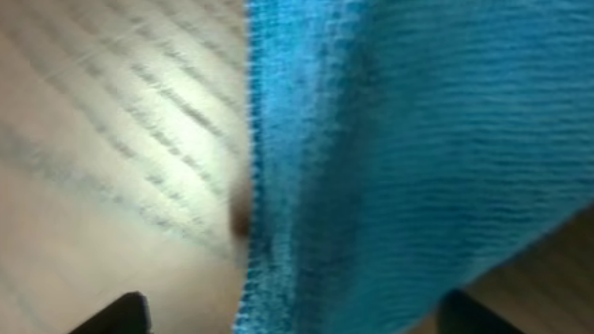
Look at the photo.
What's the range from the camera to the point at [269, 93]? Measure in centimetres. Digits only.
9.7
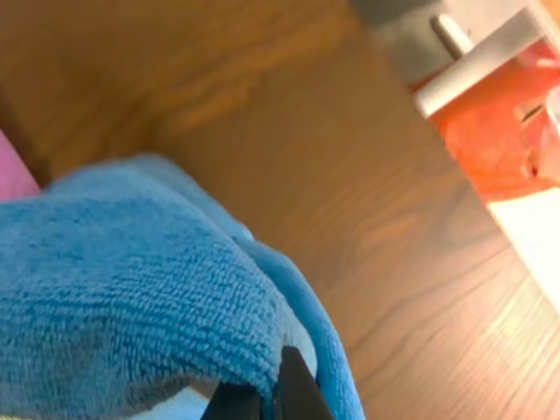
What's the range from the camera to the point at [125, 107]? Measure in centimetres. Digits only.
36.8
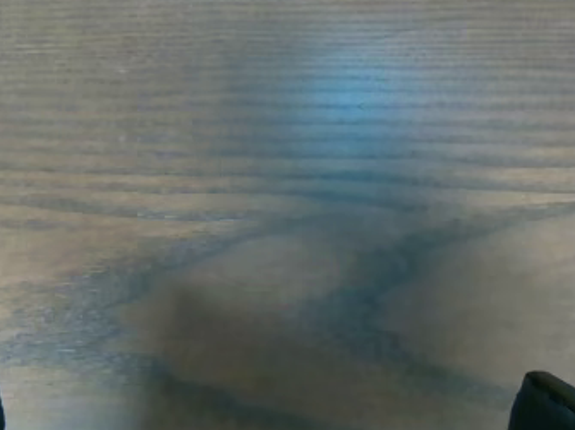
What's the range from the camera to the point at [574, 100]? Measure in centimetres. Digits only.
21.8
